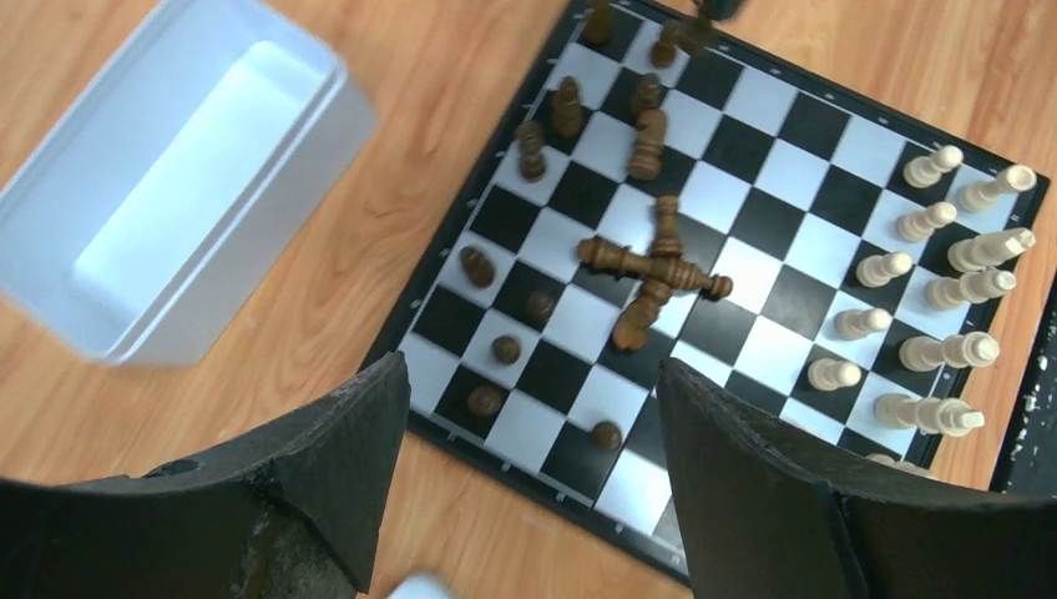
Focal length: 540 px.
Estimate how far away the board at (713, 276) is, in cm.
29.6
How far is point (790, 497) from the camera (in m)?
0.074
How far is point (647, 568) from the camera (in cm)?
28.3
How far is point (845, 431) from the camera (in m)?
0.273
